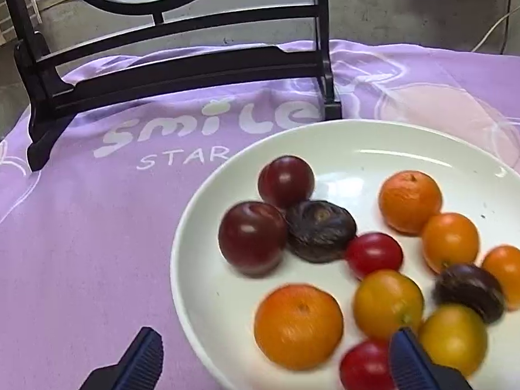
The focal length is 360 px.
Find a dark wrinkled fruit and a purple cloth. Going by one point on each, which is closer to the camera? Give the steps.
Dark wrinkled fruit: pixel (321, 229), depth ~ 21.0 cm
Purple cloth: pixel (38, 276), depth ~ 23.6 cm
Compare the depths: 21.0 < 23.6
Closer to the camera: dark wrinkled fruit
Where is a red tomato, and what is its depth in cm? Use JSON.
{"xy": [369, 253], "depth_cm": 19.2}
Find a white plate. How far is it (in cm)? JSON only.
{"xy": [350, 155], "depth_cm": 28.1}
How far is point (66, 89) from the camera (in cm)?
39.3
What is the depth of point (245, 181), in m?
0.258
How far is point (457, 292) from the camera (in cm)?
16.5
